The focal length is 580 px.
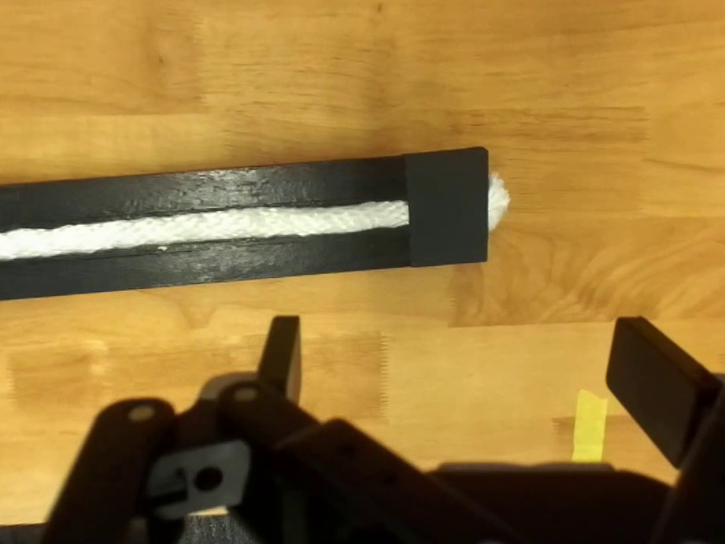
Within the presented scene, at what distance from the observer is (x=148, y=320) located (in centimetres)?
40.8

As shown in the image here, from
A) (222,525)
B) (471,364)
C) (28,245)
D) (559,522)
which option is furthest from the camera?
(222,525)

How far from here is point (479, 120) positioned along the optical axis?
1.287 feet

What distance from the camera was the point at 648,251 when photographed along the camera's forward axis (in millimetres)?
425

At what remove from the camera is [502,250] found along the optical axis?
416 mm

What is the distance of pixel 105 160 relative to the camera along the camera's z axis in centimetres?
38.0

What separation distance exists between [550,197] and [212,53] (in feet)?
0.811

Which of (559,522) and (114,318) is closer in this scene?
(559,522)

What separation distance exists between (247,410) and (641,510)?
0.068 meters

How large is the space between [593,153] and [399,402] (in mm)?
227

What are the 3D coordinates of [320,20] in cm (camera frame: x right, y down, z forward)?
(-2.7, -16.1, 36.9)

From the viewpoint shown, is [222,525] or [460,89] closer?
[460,89]

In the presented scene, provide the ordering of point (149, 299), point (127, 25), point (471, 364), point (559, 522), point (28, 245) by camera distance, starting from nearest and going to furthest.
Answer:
point (559, 522), point (28, 245), point (127, 25), point (149, 299), point (471, 364)

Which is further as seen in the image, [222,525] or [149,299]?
[222,525]

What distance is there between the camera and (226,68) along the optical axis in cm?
37.2

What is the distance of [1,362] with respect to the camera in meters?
0.408

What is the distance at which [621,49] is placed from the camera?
0.389 metres

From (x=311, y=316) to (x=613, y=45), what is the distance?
275 mm

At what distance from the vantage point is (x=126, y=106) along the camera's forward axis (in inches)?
14.68

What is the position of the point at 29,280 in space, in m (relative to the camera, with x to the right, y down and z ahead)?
(-0.198, 0.005, 0.340)

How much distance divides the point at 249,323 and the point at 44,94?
20.0 centimetres

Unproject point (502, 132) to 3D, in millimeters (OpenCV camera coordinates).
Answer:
(95, -95, 396)

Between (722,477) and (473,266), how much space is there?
334 mm
